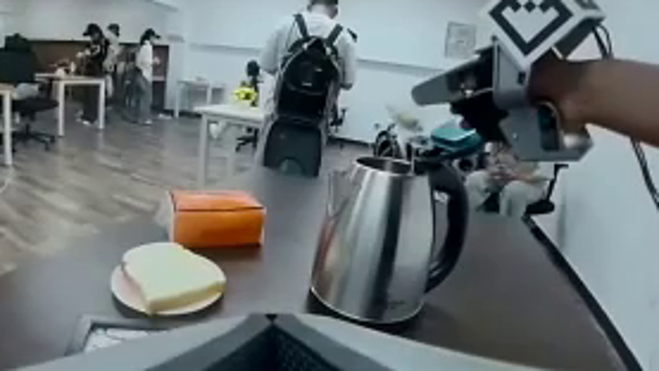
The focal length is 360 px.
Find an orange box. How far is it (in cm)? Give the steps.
Pixel: (196, 217)
Edge pixels: (160, 219), (262, 219)
Size in the image = 262 - 160 = 102 px
Real size ≈ 16.7 cm
Distance from the camera = focal length * real size / size in the image = 360 * 16.7 / 102 = 58.9 cm
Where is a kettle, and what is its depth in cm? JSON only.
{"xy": [374, 267], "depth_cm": 40.1}
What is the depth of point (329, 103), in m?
1.847
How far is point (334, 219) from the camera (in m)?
0.429
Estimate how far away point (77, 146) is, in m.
3.470
